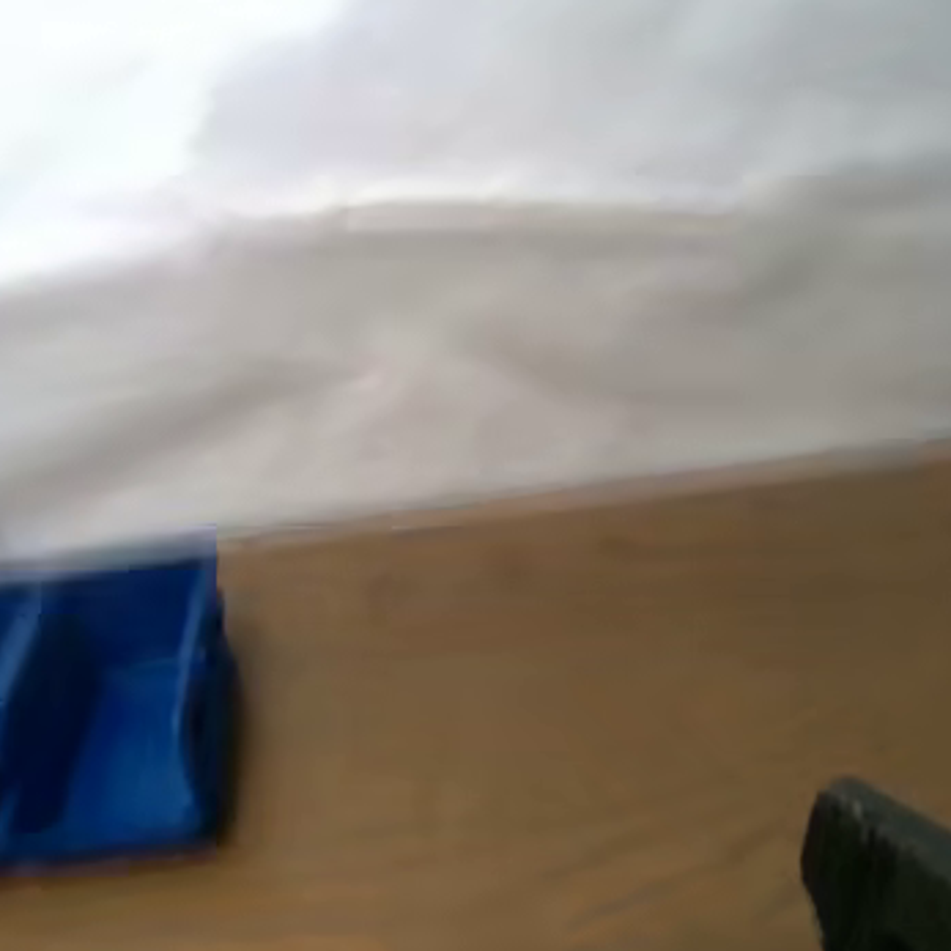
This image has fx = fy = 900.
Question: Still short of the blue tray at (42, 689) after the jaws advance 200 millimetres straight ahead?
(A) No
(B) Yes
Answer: (B)

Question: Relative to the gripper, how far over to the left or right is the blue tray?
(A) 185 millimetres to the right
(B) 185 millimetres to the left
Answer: (B)

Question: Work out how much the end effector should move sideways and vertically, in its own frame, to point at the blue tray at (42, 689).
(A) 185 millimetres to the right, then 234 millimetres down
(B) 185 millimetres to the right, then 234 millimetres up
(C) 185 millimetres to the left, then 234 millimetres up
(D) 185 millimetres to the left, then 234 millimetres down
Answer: (D)

